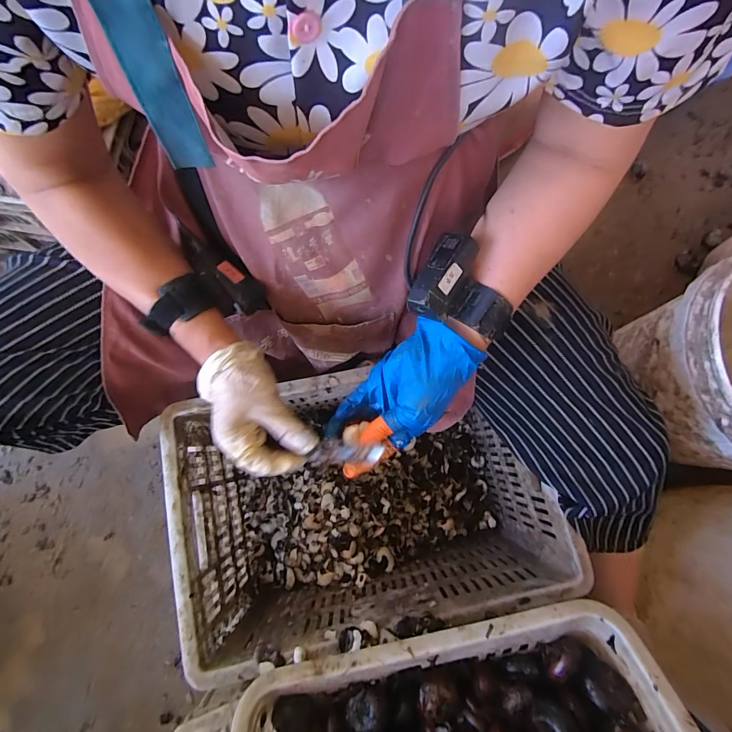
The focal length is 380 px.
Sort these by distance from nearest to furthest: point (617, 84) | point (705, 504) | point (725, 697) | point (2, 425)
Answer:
point (617, 84)
point (2, 425)
point (725, 697)
point (705, 504)

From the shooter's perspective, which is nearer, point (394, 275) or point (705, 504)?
point (394, 275)

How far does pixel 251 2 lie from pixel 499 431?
0.422 metres

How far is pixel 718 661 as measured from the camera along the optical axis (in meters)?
0.441

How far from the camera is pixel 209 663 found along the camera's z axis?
42.5 centimetres

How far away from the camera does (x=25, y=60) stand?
0.205m

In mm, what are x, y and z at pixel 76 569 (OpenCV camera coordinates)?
(-518, 364, 679)

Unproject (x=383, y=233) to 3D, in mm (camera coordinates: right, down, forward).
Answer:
(15, -115, 331)

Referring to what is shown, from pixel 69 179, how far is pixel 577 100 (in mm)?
351

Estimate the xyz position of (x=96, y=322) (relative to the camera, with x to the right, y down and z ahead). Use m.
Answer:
(-0.270, -0.044, 0.381)

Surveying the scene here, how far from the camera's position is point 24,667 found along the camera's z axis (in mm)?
655

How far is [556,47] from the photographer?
18.2 centimetres

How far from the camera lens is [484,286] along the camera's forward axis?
0.310 metres

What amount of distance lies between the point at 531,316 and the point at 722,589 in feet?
1.337

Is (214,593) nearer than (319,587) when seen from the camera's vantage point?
Yes

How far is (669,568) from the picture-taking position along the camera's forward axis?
1.760 feet

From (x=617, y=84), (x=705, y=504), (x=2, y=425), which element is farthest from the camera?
(x=705, y=504)

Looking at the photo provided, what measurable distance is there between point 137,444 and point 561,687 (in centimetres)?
73.1

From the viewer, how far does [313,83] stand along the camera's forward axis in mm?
197

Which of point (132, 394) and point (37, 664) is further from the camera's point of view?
point (37, 664)

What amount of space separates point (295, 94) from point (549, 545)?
0.562 meters

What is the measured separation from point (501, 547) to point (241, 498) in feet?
1.436

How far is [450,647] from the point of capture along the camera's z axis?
335 millimetres
